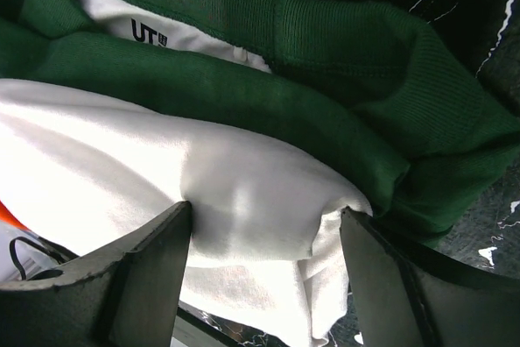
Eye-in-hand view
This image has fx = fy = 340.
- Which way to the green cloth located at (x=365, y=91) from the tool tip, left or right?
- Going by the photo, right.
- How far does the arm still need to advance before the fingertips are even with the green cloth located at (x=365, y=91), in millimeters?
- I'd say 11 mm.
